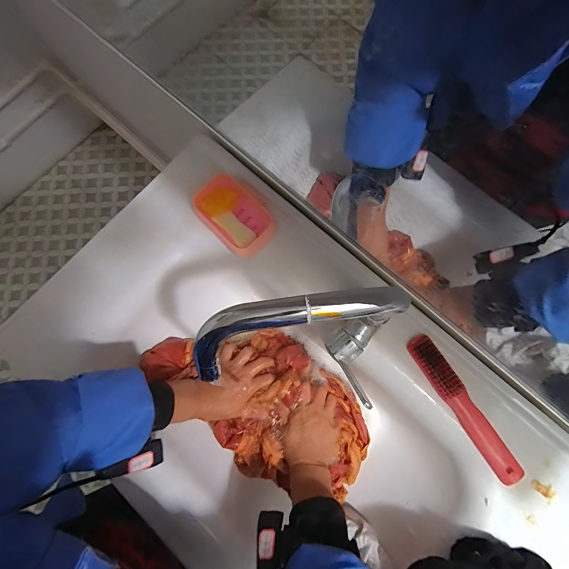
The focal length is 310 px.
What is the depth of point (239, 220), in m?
0.451
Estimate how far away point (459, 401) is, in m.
0.410
